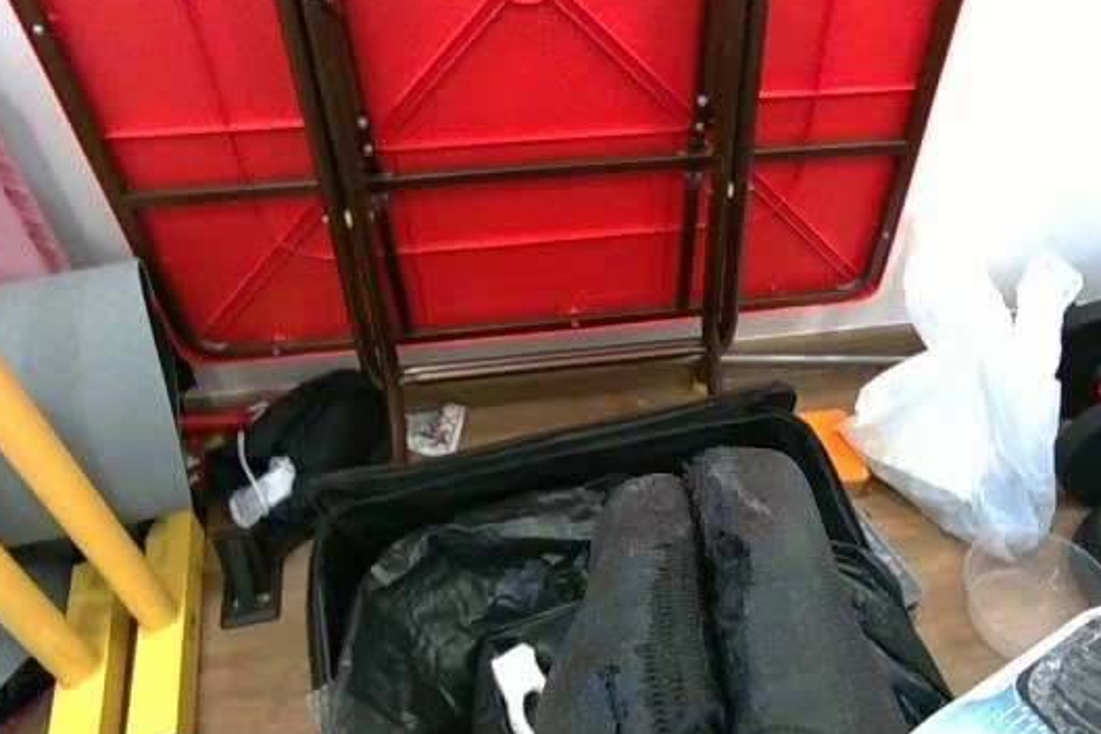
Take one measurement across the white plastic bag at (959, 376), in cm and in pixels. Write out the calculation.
True span ≈ 34.2 cm
Edge pixels: (941, 527), (973, 262)
Apparent span = √((973 - 941)² + (527 - 262)²) = 267 px
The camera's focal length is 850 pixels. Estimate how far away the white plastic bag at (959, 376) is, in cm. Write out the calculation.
Distance = focal length · true span / apparent span = 850 · 34.2 / 267 = 108.9 cm
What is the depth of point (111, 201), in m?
0.836
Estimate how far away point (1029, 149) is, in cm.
110.8
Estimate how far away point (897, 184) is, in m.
1.002
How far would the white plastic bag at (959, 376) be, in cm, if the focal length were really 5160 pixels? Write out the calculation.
Distance = focal length · true span / apparent span = 5160 · 34.2 / 267 = 660.9 cm
